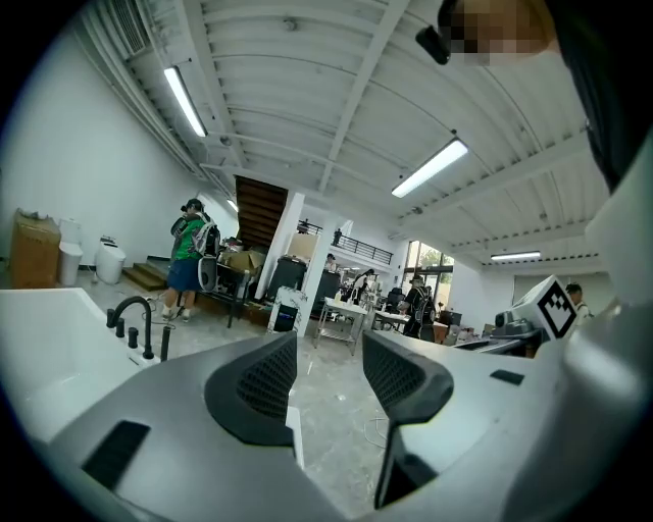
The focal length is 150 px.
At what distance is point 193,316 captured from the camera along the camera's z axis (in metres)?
1.716

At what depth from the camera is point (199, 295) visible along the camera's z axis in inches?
85.90

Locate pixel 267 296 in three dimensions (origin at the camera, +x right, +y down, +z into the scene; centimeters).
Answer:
(-119.8, 72.7, 278.9)

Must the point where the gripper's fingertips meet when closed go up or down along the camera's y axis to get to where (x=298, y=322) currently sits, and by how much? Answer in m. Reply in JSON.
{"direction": "down", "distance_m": 0.899}

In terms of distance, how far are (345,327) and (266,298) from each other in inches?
66.95

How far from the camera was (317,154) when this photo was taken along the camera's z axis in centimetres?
211.6

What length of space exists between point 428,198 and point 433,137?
3.981 feet

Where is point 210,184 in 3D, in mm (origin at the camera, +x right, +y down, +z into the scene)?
(-3534, -2211, 3606)

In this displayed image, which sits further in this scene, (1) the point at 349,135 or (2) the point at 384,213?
(2) the point at 384,213

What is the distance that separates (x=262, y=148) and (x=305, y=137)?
0.920 metres

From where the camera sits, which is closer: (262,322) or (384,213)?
(262,322)

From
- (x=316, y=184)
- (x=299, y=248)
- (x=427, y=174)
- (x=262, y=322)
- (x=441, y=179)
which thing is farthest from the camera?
(x=299, y=248)

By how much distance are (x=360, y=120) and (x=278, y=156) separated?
1616 mm

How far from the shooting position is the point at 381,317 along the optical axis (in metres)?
2.837

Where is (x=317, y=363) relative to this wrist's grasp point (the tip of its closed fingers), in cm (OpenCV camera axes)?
(-17.2, 134.8, 169.7)

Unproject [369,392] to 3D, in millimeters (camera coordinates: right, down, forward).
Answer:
(456, 1541, 1407)

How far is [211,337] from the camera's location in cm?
149.0

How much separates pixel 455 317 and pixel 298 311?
16.373ft

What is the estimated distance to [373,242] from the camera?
4.810m

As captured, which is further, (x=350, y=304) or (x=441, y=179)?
(x=350, y=304)

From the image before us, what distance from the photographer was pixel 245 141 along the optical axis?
2.054 metres

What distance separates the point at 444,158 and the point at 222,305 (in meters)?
3.737

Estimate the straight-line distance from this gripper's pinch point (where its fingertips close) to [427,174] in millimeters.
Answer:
2086

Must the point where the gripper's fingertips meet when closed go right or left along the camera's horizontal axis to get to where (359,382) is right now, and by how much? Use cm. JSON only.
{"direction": "right", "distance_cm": 35.5}

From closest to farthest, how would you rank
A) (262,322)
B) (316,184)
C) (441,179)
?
(441,179), (262,322), (316,184)

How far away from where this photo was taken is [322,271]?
3029 mm

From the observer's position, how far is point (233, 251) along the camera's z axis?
8.619 feet
